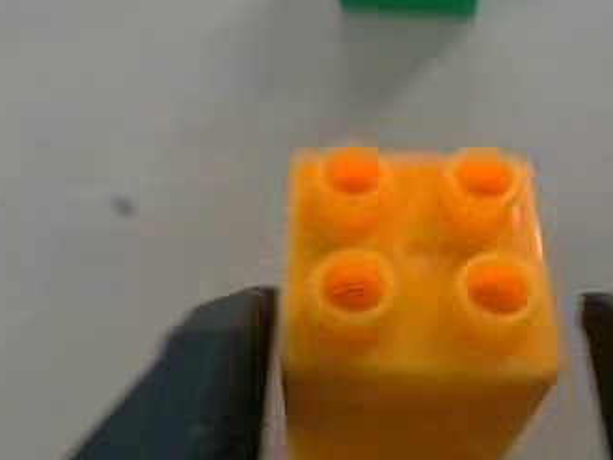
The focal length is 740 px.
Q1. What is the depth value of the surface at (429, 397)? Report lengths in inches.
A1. 3.5 in

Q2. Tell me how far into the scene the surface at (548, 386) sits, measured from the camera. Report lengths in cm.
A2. 8.6 cm

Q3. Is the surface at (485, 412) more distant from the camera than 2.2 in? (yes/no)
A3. Yes

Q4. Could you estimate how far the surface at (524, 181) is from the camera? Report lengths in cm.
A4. 9.4 cm

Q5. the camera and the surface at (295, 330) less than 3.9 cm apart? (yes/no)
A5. No

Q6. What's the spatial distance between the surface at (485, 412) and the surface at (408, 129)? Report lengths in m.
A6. 0.077 m

